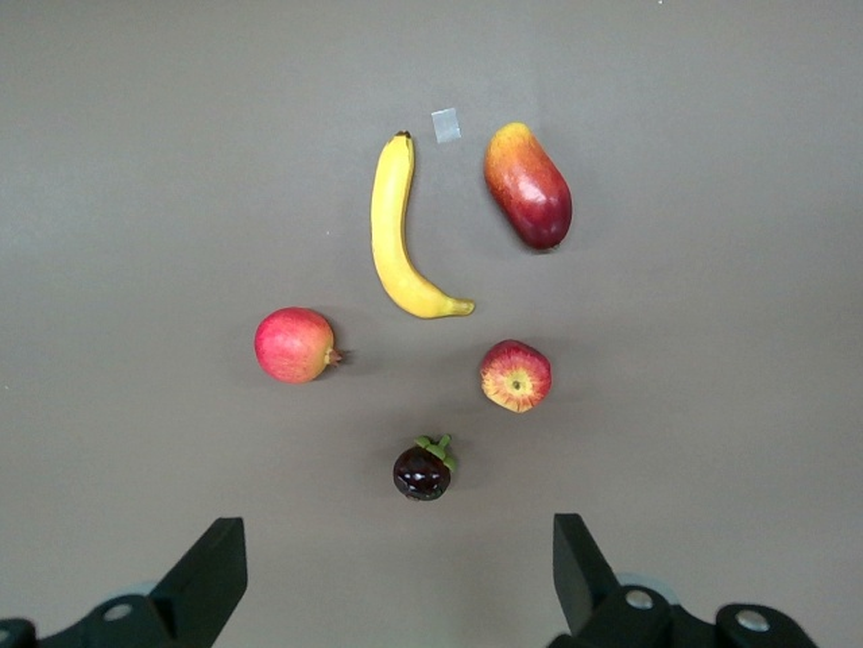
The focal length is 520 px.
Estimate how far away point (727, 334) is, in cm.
54.5
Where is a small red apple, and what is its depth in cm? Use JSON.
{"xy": [514, 370], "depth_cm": 50.5}
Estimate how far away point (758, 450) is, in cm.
56.9
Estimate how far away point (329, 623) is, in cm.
64.6
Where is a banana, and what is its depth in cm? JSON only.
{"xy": [409, 289], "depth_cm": 52.6}
